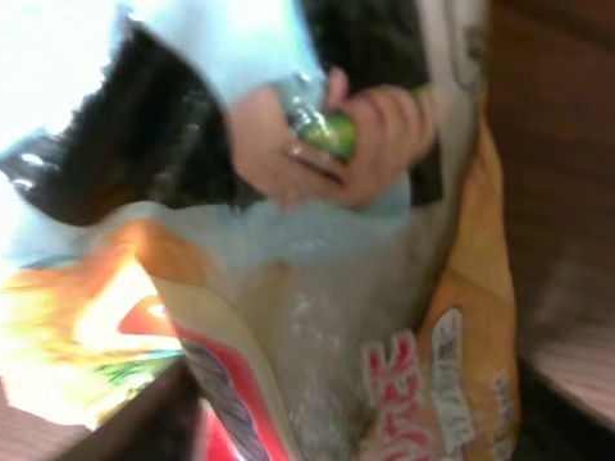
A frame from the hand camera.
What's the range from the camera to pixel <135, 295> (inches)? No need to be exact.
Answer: 3in
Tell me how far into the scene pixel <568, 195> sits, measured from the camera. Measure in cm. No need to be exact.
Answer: 7cm
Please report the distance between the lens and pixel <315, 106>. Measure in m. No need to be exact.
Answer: 0.05m
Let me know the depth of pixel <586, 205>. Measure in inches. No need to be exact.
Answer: 3in
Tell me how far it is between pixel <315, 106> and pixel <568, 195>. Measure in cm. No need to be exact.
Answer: 5cm
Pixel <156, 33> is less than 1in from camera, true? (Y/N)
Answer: N
